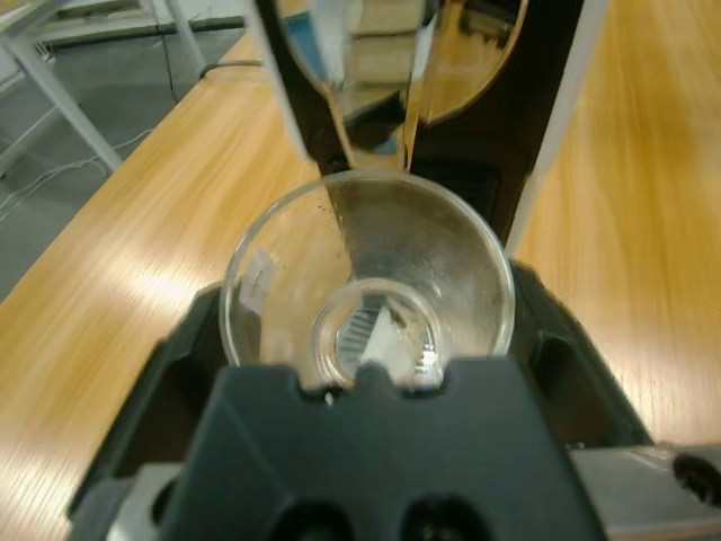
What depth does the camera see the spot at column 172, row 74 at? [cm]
~224.4 cm
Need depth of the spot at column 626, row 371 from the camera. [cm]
~18.7 cm
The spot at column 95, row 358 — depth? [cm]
~24.9 cm
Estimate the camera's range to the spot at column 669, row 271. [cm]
~21.4 cm
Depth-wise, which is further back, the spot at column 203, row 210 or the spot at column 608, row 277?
The spot at column 203, row 210
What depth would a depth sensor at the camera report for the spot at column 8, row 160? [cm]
~194.1 cm
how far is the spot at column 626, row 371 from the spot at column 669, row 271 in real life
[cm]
~8.1 cm
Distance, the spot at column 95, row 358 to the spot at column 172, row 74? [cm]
~274.7 cm
